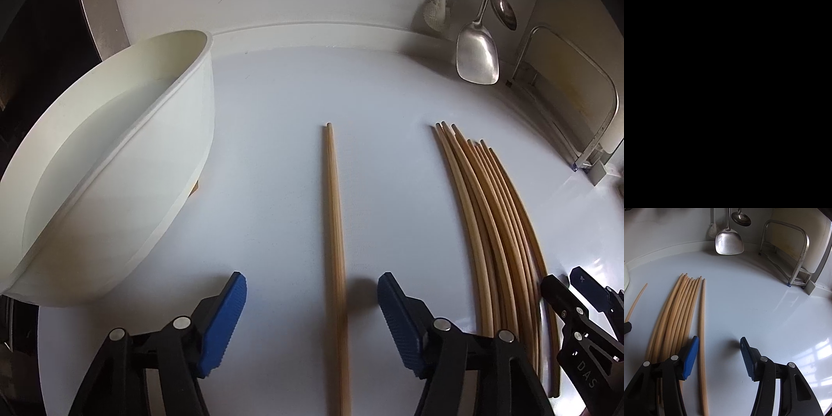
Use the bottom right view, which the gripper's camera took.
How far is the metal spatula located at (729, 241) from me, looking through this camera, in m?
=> About 0.256 m
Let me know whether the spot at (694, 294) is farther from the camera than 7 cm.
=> Yep
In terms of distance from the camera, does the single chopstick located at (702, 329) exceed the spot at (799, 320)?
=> Nope
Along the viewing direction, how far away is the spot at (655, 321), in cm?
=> About 13.1 cm
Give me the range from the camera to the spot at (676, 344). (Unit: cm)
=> About 11.1 cm
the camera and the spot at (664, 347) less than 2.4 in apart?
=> Nope
